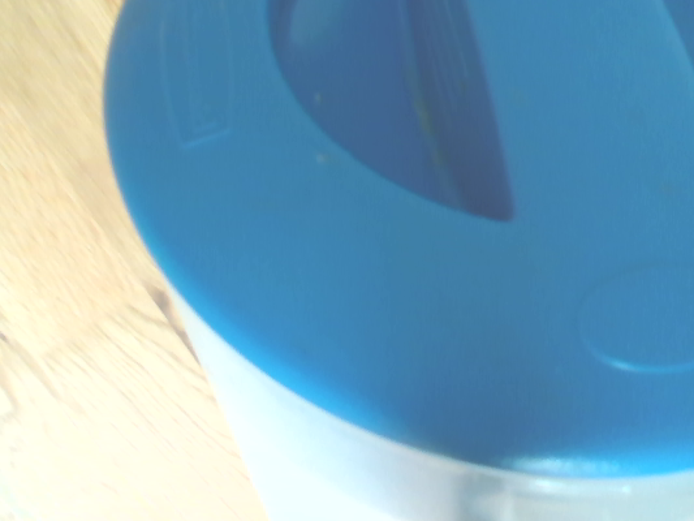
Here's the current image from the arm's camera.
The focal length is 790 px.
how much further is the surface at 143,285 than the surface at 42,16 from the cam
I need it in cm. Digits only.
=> 4.9
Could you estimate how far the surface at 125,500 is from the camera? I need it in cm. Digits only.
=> 39.5
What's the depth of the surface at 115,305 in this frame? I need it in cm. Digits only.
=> 35.8
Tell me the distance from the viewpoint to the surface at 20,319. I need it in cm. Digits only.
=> 34.8
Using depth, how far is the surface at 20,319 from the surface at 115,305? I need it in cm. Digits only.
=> 4.0
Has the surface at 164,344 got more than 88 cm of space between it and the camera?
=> No
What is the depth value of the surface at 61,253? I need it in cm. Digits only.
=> 34.3
